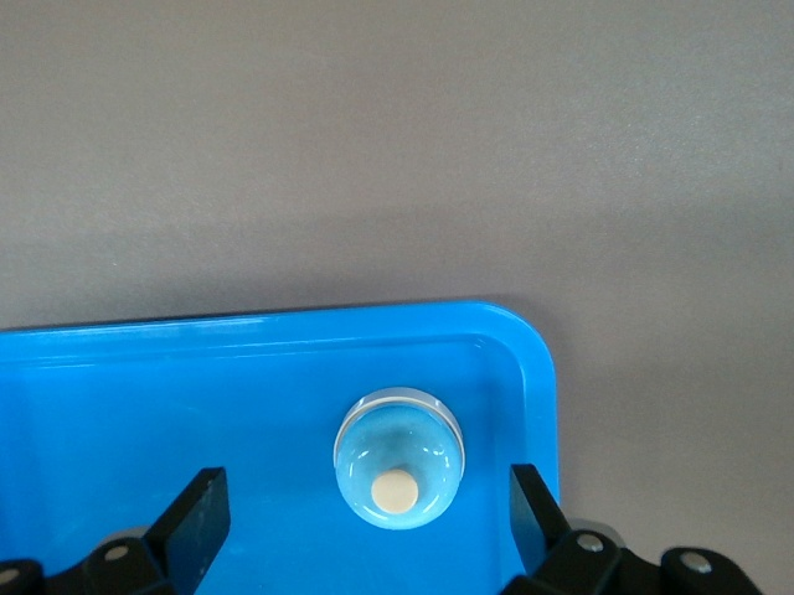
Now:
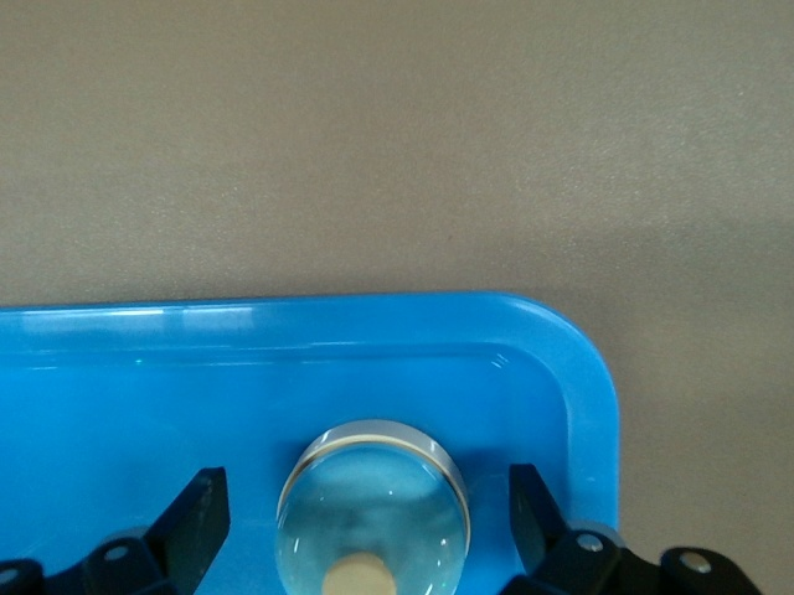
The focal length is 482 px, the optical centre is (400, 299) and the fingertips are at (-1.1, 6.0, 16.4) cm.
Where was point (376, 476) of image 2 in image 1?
[400, 423]
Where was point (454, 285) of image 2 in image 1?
[448, 294]
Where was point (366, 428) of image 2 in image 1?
[390, 393]
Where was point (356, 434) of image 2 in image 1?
[383, 397]
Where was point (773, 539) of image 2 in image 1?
[668, 456]
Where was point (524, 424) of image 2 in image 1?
[497, 387]
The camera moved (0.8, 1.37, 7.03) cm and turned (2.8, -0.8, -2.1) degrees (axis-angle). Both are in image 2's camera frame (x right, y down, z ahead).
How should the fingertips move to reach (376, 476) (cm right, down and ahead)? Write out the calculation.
Same point in image 1: (400, 423)
Lens distortion: small
Corrected for the turn = (400, 423) rotated by (-2.8, 0.8, 2.1) degrees = (402, 448)
Disparity in y = 448 - 476 = -28 px
Pixels from centre = 448 - 299 = 149 px
Depth = (focal length * move down - pixels from centre * move ahead) / disparity = (482 * 1.37 - 149 * 7.03) / (-28) = (660.34 - 1047.47) / (-28) = -387.13 / (-28) = 13.8 cm
Right of the camera = (x - centre x) * depth / focal length = (376 - 400) * 13.8 / 482 = -0.7 cm
Down from the camera = (y - centre y) * depth / focal length = (476 - 299) * 13.8 / 482 = 5.1 cm
From the fingertips = (right, down, depth) - fingertips = (-0.7, 5.1, 13.8) - (-1.1, 6.0, 16.4) = (0.4, -0.9, -2.6) cm
Between the fingers? maybe
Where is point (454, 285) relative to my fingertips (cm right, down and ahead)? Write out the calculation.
Same point in image 1: (448, 294)
Lens distortion: small
Corrected for the turn = (448, 294) rotated by (-2.8, 0.8, 2.1) degrees = (455, 319)
Disparity in y = 319 - 285 = 34 px
Pixels from centre = 319 - 299 = 20 px
Depth = (focal length * move down - pixels from centre * move ahead) / disparity = (482 * 1.37 - 20 * 7.03) / 34 = (660.34 - 140.6) / 34 = 519.74 / 34 = 15.3 cm
Right of the camera = (x - centre x) * depth / focal length = (454 - 400) * 15.3 / 482 = 1.7 cm
Down from the camera = (y - centre y) * depth / focal length = (285 - 299) * 15.3 / 482 = -0.4 cm
From the fingertips = (right, down, depth) - fingertips = (1.7, -0.4, 15.3) - (-1.1, 6.0, 16.4) = (2.8, -6.4, -1.1) cm
Between the fingers? no
